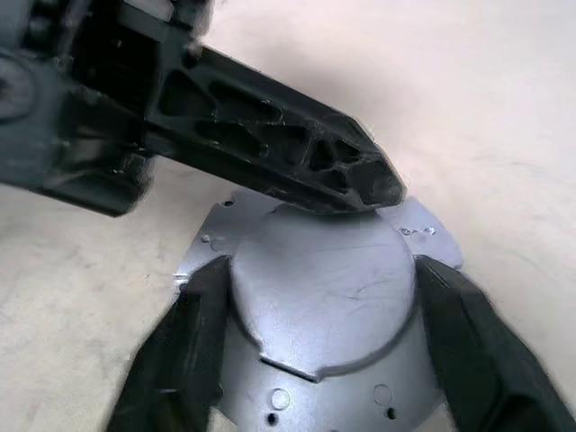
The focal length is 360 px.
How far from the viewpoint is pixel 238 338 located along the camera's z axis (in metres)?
0.09

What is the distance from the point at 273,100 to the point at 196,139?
0.061 feet

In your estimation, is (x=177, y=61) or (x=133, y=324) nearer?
(x=177, y=61)

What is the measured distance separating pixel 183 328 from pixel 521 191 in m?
0.15

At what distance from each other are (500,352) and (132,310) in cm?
11.0

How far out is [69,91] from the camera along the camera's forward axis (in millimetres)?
61

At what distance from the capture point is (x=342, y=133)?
0.09 meters

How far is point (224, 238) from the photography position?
111mm

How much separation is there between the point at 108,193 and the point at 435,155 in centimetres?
13.6

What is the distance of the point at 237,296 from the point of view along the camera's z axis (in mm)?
97

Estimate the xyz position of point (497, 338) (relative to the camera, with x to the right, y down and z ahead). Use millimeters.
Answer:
(42, 25, 69)

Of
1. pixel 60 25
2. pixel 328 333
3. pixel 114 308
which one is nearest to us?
pixel 60 25

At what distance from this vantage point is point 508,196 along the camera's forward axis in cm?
14.6

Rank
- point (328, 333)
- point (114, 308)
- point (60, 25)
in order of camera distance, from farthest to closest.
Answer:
point (114, 308) > point (328, 333) > point (60, 25)

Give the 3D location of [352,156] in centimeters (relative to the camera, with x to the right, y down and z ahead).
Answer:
(1.8, -1.5, 9.1)

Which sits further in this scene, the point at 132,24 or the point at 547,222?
the point at 547,222

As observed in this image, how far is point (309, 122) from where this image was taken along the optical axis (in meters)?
0.08

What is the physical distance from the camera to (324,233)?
0.11 m

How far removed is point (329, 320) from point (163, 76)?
0.226ft

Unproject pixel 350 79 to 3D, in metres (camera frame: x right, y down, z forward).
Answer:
(0.036, -0.072, 0.189)

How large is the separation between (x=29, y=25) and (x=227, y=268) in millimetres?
68

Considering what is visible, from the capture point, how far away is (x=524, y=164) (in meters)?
0.16
